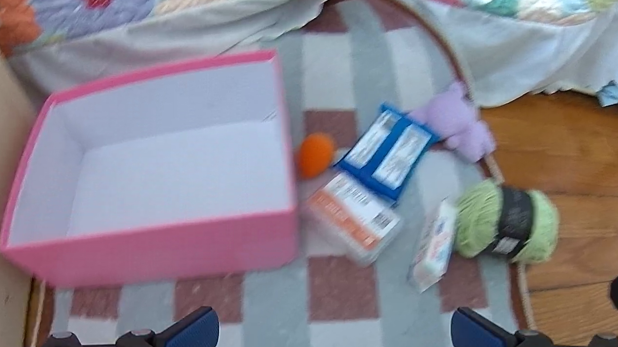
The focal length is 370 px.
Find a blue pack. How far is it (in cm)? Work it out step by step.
Pixel: (386, 154)
Endpoints: (363, 134), (413, 168)
Size in pixels = √((413 - 363)² + (168 - 134)²) = 60 px
True size ≈ 7.0 cm
Depth = focal length · true size / size in pixels = 370 · 7.0 / 60 = 43.2 cm
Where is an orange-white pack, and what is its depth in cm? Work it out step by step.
Pixel: (345, 209)
Endpoints: (320, 188), (385, 246)
Size in pixels = √((385 - 320)² + (246 - 188)²) = 87 px
True size ≈ 8.8 cm
Depth = focal length · true size / size in pixels = 370 · 8.8 / 87 = 37.4 cm
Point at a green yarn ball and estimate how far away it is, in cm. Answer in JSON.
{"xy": [480, 202], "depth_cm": 33.7}
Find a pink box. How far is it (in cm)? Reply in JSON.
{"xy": [161, 171], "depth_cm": 40.0}
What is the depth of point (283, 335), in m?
0.331
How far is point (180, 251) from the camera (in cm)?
28.9
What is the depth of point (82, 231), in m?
0.357
